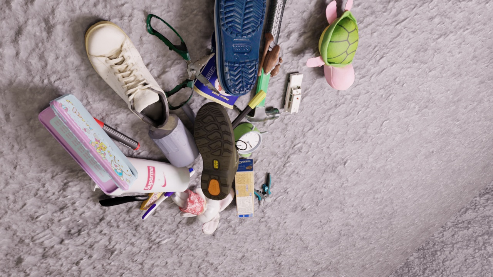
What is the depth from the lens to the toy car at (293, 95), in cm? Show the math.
Edges: (297, 72), (290, 113)
Physical size across the line of sight ≈ 11.2 cm
Size in pixels = √((297 − 290)² + (113 − 72)²) = 42 px
Focal length ≈ 350 px
Depth = focal length × physical size / size in pixels = 350 × 11.2 / 42 = 93.3 cm
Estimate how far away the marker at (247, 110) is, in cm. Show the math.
Edges: (264, 91), (232, 125)
Physical size across the line of sight ≈ 11.6 cm
Size in pixels = √((264 − 232)² + (125 − 91)²) = 47 px
Depth = focal length × physical size / size in pixels = 350 × 11.6 / 47 = 86.4 cm
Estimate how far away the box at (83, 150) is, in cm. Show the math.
Edges: (50, 101), (128, 188)
Physical size across the line of sight ≈ 22.5 cm
Size in pixels = √((128 − 50)² + (188 − 101)²) = 117 px
Depth = focal length × physical size / size in pixels = 350 × 22.5 / 117 = 67.3 cm
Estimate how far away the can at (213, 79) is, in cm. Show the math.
Edges: (196, 80), (236, 100)
Physical size across the line of sight ≈ 10.3 cm
Size in pixels = √((236 − 196)² + (100 − 80)²) = 45 px
Depth = focal length × physical size / size in pixels = 350 × 10.3 / 45 = 80.1 cm
